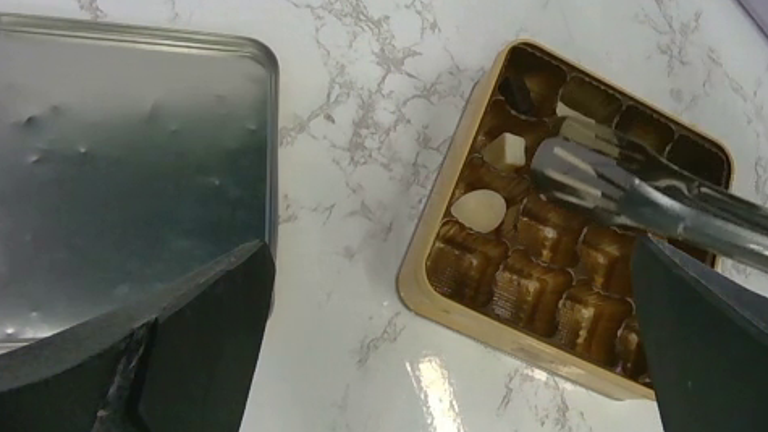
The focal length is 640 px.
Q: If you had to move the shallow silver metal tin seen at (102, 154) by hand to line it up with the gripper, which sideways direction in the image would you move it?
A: Right.
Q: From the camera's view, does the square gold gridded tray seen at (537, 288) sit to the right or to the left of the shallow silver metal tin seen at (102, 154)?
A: Right.
